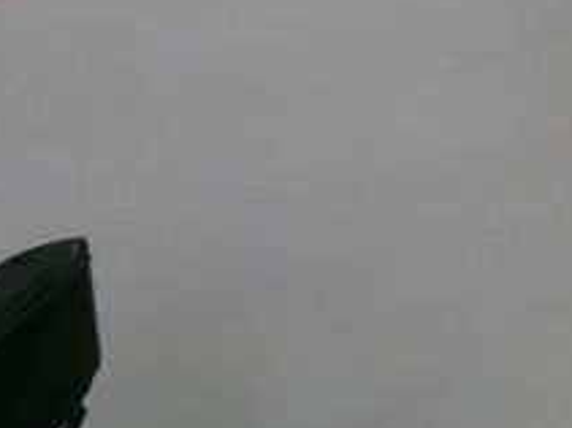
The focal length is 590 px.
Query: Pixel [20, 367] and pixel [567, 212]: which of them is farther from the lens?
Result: pixel [567, 212]
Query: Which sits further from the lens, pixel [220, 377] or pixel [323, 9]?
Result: pixel [323, 9]
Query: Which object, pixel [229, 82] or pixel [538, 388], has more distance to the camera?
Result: pixel [229, 82]
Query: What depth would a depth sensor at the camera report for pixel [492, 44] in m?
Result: 0.363 m
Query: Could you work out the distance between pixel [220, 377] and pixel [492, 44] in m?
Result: 0.281 m
